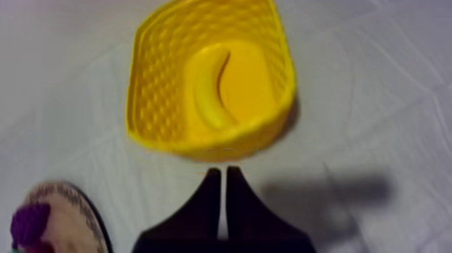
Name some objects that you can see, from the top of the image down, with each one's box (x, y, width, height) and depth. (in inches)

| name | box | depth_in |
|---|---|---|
| yellow plastic basket | [126, 0, 170, 161] | 12.5 |
| yellow banana | [194, 44, 41, 86] | 14.3 |
| beige oval plate | [24, 182, 88, 71] | 13.3 |
| purple grape bunch | [10, 203, 40, 45] | 13.0 |

